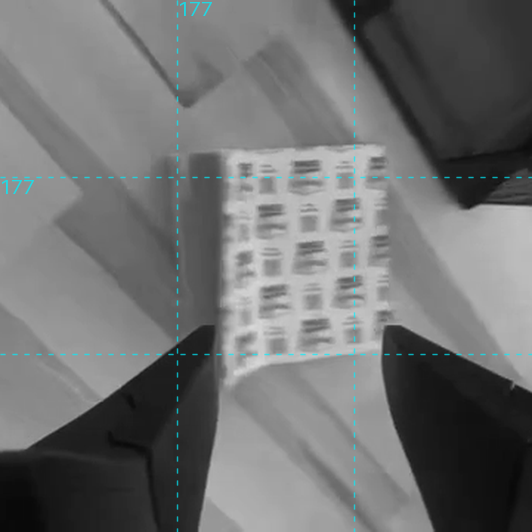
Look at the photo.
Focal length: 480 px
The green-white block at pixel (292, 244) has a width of 8.2 centimetres.
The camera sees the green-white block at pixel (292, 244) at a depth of 18.1 centimetres.
